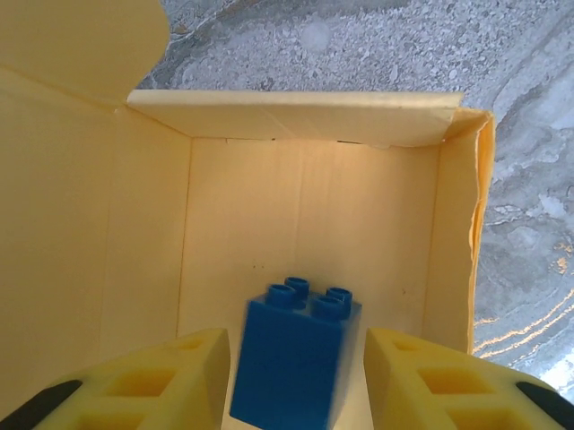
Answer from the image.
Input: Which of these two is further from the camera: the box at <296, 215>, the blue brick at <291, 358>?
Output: box
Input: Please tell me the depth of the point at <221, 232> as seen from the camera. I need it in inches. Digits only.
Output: 5.8
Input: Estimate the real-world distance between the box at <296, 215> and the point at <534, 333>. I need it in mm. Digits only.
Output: 93
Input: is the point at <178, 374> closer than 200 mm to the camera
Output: yes
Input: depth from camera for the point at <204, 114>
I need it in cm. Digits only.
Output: 11.4
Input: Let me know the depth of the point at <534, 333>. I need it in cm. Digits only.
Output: 11.9
